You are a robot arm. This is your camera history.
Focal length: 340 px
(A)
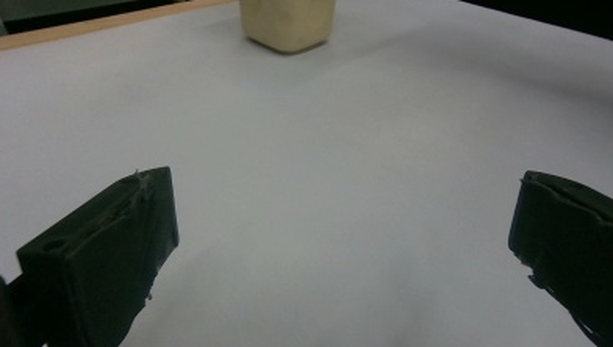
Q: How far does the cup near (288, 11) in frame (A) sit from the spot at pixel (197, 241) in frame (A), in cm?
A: 24.3
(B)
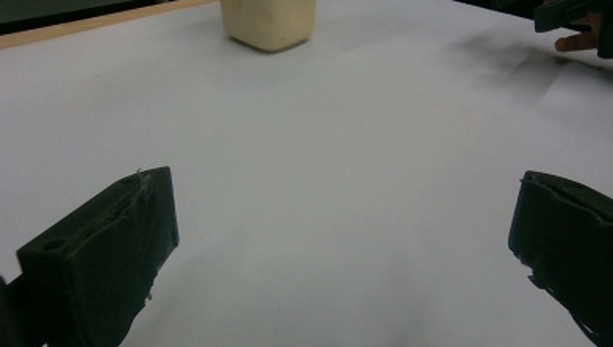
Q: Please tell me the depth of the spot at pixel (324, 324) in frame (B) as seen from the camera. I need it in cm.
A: 15.2
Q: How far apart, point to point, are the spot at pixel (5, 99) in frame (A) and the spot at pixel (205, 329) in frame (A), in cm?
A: 25.8
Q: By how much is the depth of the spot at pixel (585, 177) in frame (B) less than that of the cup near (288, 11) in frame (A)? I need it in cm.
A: 8.6
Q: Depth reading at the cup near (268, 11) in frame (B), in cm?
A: 32.6
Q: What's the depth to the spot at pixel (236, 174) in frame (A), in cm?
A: 22.0
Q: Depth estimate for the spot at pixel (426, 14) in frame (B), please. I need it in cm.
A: 48.8
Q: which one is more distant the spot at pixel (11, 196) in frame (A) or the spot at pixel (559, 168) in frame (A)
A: spot at pixel (559, 168) in frame (A)
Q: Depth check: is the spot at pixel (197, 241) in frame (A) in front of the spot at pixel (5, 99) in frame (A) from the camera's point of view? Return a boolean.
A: true
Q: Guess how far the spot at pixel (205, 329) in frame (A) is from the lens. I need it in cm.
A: 14.8
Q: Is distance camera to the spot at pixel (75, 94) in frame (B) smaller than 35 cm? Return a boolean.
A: true
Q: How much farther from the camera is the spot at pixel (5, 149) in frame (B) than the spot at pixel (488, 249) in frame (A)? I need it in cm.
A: 3.6
